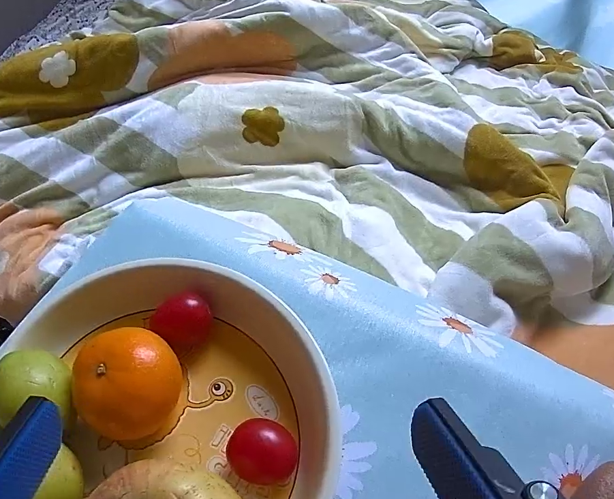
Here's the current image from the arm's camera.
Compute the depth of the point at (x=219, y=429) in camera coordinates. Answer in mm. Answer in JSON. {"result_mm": 199}
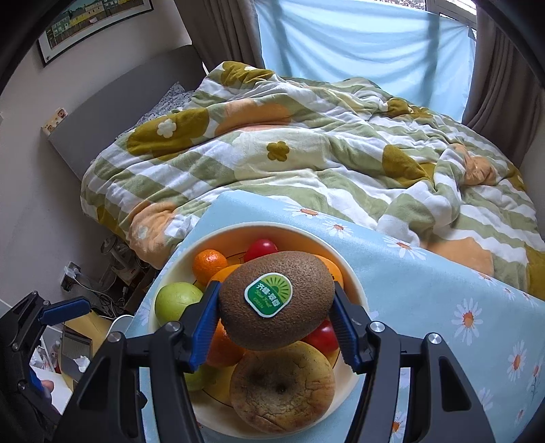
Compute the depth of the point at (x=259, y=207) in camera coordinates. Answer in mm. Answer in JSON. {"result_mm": 273}
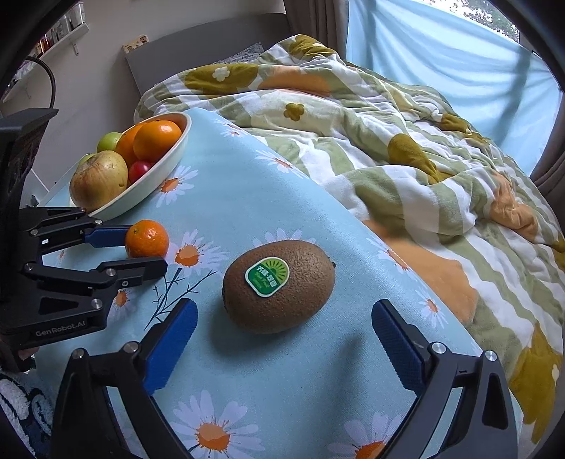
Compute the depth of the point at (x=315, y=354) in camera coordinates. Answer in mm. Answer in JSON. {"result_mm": 114}
